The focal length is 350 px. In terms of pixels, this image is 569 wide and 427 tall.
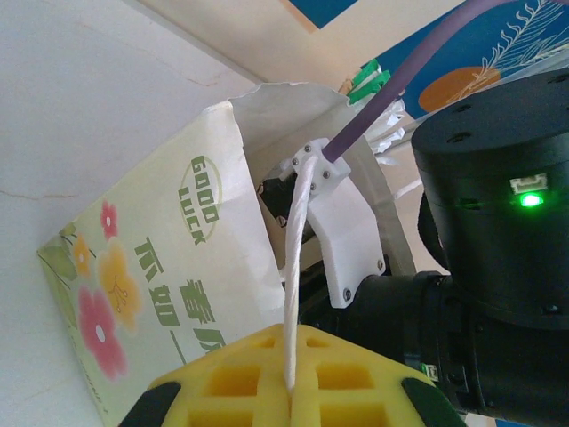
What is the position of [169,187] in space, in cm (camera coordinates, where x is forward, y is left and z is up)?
(14.6, 4.8, 1.1)

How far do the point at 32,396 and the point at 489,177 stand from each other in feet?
1.107

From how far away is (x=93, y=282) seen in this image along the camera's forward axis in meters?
0.216

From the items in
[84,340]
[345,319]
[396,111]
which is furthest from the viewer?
[396,111]

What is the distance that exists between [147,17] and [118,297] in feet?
1.399

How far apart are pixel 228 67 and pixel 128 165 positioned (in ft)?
0.935

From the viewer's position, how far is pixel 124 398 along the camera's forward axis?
234 mm

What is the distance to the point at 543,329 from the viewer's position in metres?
0.105

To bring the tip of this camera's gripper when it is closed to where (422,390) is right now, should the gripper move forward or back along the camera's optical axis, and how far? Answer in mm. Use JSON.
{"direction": "back", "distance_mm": 33}

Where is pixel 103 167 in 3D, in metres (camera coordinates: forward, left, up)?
(0.363, 0.189, 0.047)

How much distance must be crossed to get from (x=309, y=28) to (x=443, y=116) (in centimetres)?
52.2

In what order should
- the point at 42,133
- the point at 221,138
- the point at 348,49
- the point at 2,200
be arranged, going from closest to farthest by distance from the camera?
1. the point at 221,138
2. the point at 2,200
3. the point at 42,133
4. the point at 348,49

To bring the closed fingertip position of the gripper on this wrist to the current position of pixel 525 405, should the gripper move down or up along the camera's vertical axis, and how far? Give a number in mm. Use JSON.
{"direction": "down", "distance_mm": 28}

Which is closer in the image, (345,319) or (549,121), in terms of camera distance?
(549,121)

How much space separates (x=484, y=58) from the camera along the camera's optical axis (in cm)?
65.9

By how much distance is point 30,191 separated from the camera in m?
0.306

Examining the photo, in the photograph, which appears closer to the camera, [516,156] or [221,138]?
[516,156]

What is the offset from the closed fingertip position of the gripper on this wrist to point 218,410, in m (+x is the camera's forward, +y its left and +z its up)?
(-0.034, 0.013, 0.001)

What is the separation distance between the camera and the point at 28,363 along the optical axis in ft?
0.885

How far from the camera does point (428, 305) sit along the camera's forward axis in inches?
5.43

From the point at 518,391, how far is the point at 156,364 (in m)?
0.166

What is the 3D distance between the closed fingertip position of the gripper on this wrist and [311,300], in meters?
0.070

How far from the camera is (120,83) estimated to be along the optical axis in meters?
0.408

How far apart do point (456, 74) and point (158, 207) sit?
72.7 cm

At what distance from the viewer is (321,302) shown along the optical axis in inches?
6.27

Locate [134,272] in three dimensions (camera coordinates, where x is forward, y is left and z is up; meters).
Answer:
(0.178, 0.077, -0.031)

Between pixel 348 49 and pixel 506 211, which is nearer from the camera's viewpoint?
pixel 506 211
